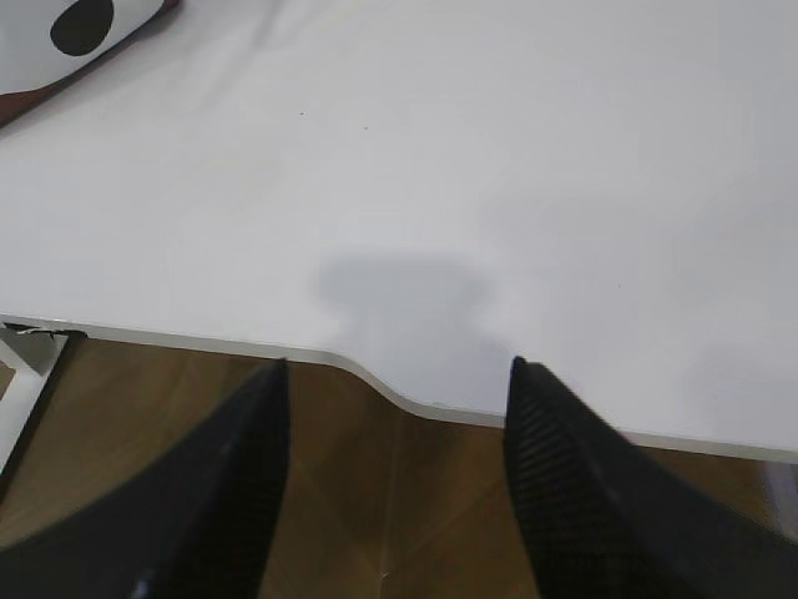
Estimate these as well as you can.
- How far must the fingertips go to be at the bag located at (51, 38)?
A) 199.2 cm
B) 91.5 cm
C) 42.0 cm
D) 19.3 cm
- C
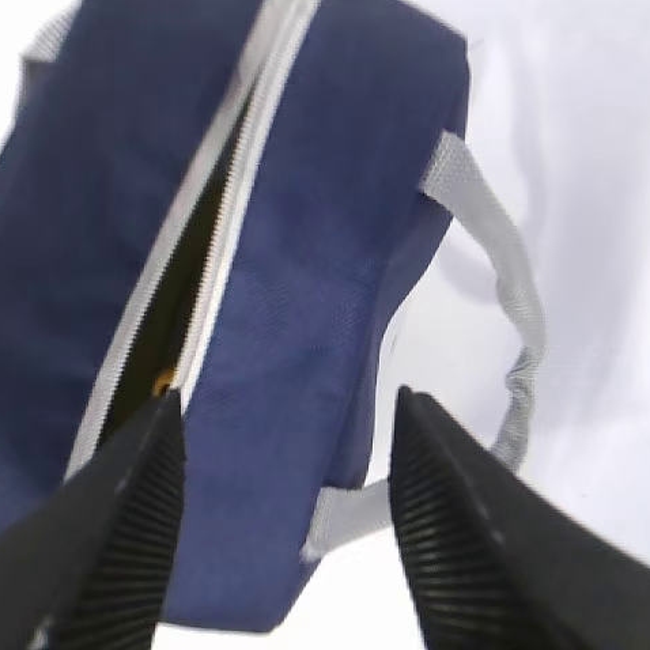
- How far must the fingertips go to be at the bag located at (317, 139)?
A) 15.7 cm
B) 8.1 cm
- B
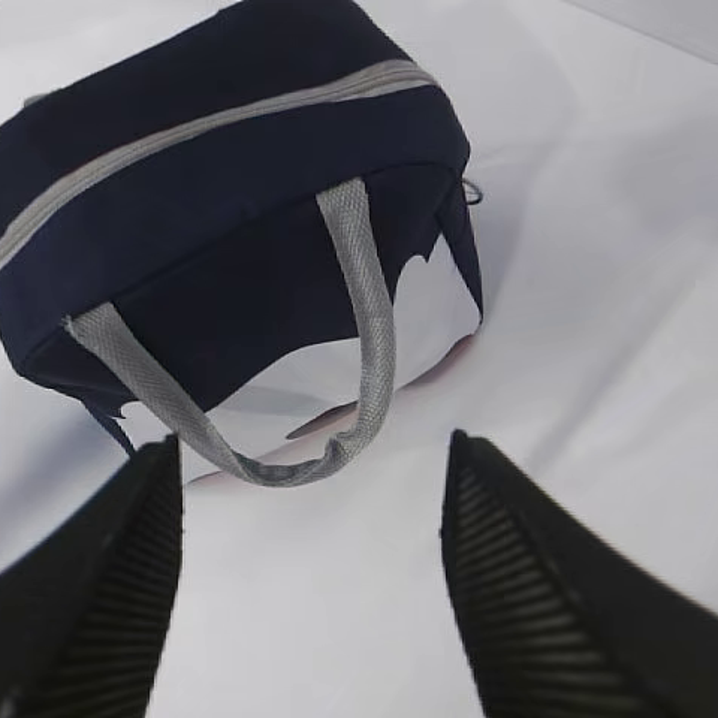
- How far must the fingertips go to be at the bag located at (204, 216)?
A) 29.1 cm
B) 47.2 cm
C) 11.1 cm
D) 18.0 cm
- D
